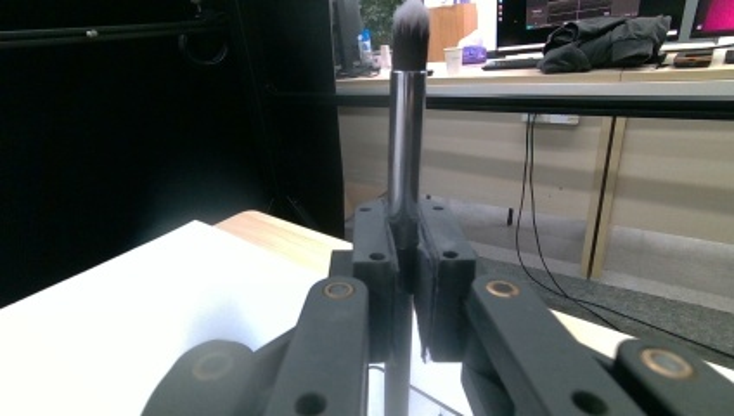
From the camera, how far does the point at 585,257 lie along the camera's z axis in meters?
1.356

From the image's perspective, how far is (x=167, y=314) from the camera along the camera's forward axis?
1.369 ft

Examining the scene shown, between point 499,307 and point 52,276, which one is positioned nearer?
point 499,307

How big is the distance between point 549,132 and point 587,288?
57.5 cm

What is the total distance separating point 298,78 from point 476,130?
2.262ft

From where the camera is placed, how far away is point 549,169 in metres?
1.303

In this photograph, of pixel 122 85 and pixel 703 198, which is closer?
pixel 703 198

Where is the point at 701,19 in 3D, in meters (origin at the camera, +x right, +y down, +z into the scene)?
(1.037, -0.579, 1.159)

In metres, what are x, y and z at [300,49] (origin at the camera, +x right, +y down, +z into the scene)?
(-0.233, -0.559, 1.329)

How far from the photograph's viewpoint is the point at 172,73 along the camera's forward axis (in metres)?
1.349

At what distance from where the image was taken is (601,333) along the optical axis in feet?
1.146

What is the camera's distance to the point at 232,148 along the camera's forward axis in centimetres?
158.1

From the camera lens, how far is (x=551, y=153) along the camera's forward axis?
4.183 ft

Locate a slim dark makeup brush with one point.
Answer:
[404, 122]

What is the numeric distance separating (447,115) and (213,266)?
1.171 meters

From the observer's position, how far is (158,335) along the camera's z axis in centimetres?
38.7

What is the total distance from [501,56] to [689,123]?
773 mm

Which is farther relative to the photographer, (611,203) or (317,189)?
(317,189)
